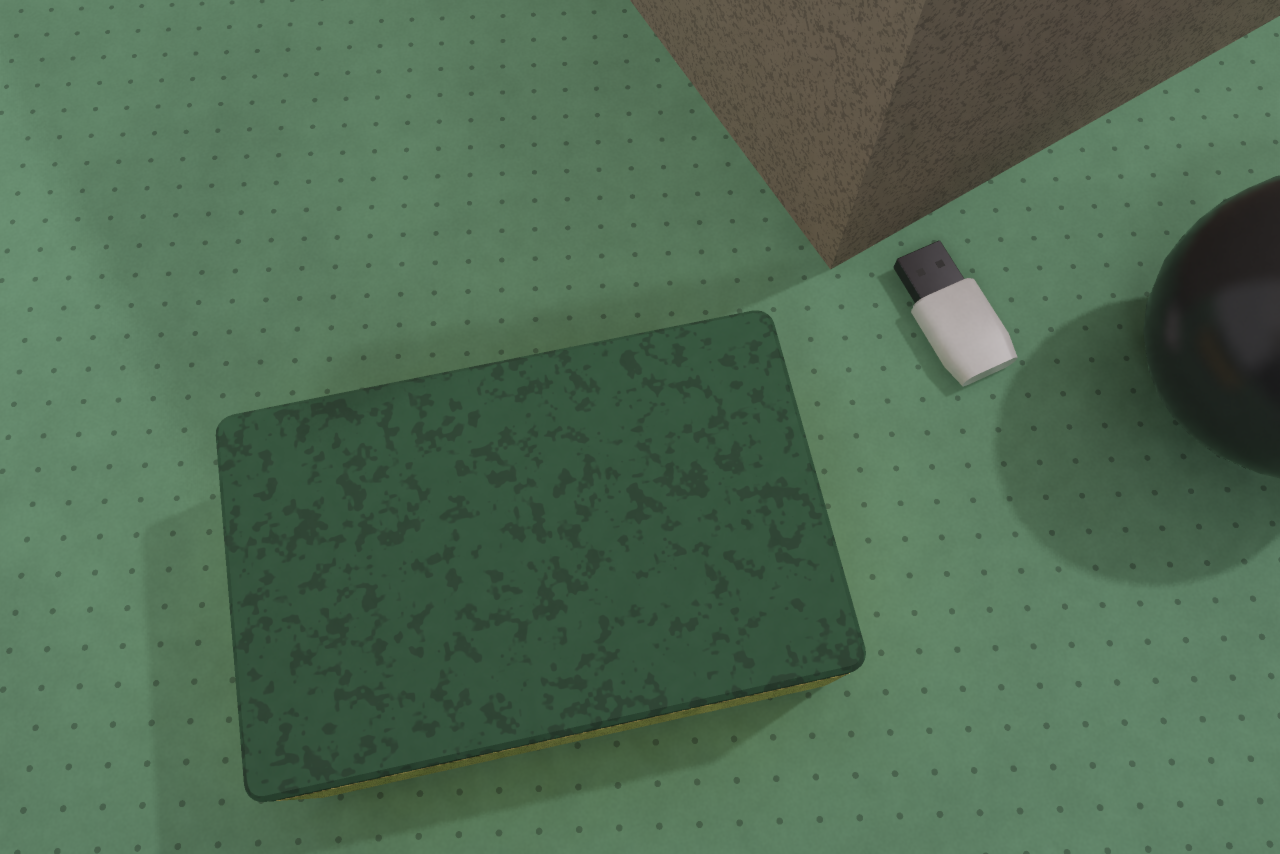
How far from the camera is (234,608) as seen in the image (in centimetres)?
18.8

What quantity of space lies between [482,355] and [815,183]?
0.087 m

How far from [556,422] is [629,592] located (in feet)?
0.119

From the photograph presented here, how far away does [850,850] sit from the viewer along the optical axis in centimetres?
20.6

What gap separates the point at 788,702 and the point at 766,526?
0.047 metres

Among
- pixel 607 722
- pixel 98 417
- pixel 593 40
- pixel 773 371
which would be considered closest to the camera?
pixel 607 722

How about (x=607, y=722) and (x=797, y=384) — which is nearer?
(x=607, y=722)

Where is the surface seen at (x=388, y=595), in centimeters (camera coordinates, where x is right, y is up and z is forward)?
(-4.7, -3.1, 18.9)

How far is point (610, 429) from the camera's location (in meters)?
0.199

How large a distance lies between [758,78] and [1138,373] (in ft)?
0.369

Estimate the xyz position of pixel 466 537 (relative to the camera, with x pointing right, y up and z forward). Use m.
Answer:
(-0.033, -0.021, 0.192)

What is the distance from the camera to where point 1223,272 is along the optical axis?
19.4 cm

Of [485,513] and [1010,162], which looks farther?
[1010,162]

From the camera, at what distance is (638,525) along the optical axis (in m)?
0.192

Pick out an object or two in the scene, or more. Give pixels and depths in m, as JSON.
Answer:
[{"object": "sponge", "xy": [525, 557], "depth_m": 0.191}]

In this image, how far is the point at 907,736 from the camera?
0.700 ft

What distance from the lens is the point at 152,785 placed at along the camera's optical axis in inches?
8.34

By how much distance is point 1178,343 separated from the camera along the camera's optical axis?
20.3 centimetres
